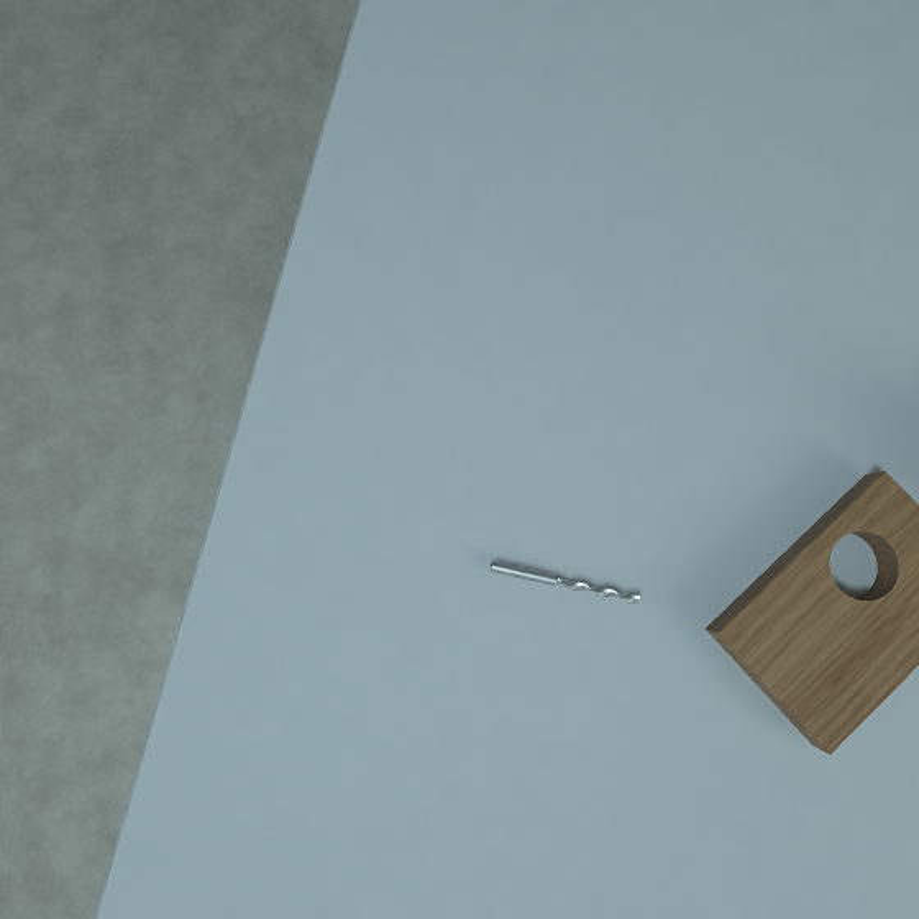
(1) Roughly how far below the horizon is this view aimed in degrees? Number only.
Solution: 82
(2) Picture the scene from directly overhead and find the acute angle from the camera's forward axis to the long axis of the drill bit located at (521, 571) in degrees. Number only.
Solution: 79
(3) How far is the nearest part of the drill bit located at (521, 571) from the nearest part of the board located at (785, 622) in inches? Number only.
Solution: 1.2
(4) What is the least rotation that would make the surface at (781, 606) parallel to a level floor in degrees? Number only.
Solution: 0
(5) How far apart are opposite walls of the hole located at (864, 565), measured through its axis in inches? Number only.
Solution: 1.1
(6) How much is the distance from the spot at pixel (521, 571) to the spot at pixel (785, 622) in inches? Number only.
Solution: 4.2
